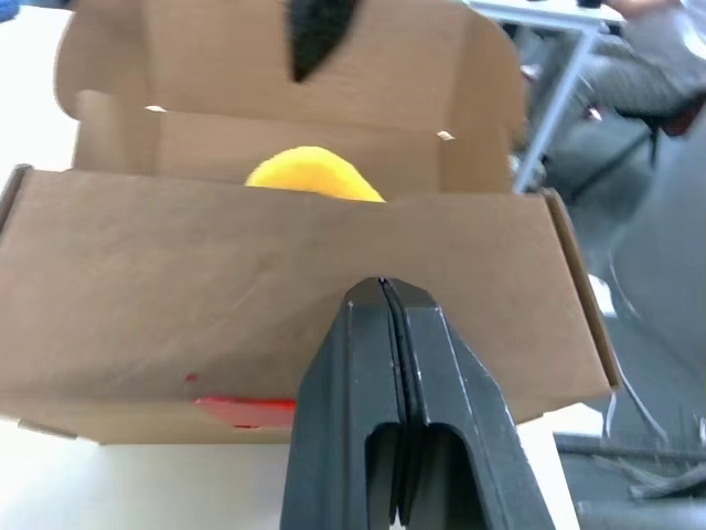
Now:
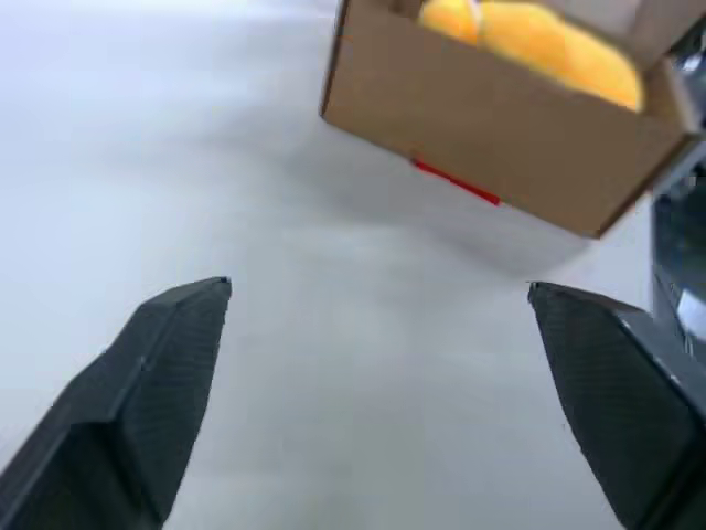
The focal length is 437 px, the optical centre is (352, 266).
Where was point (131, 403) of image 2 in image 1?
on the gripper
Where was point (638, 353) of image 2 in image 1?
on the gripper
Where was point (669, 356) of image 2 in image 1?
on the gripper
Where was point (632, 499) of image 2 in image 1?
on the gripper
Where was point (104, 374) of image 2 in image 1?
on the gripper
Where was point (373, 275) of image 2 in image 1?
out of view
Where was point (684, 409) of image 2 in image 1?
on the gripper
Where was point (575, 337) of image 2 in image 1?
on the gripper
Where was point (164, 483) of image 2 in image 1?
on the gripper
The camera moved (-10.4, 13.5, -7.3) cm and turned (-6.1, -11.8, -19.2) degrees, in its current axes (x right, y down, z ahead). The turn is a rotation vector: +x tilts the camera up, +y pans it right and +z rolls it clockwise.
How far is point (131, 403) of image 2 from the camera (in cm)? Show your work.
Same point in image 1: it moves with the camera, so can't triangulate
Estimated depth ≈ 5.8 cm
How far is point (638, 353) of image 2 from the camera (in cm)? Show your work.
Same point in image 1: it moves with the camera, so can't triangulate
Estimated depth ≈ 6.5 cm
